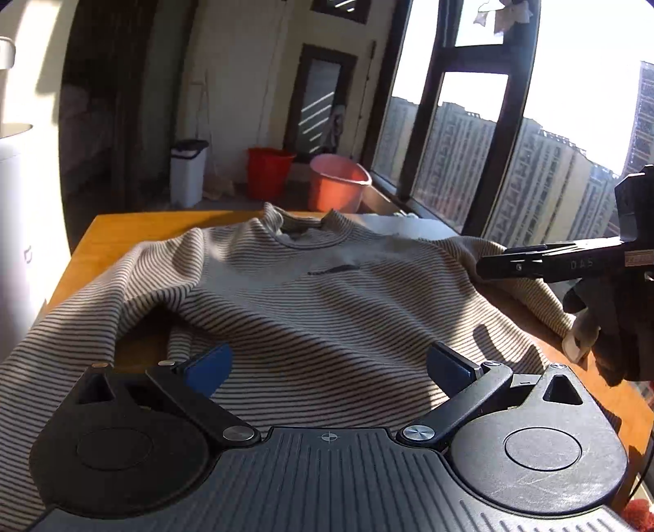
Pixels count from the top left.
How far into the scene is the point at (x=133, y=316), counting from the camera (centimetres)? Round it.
About 16 cm.
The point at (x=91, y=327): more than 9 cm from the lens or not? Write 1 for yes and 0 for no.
1
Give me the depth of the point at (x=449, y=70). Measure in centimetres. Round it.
About 134 cm.
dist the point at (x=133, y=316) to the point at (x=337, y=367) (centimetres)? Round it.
About 13 cm.
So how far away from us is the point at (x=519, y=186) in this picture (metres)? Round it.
About 1.07 m.
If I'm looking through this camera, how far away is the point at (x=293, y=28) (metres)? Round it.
About 1.65 m.
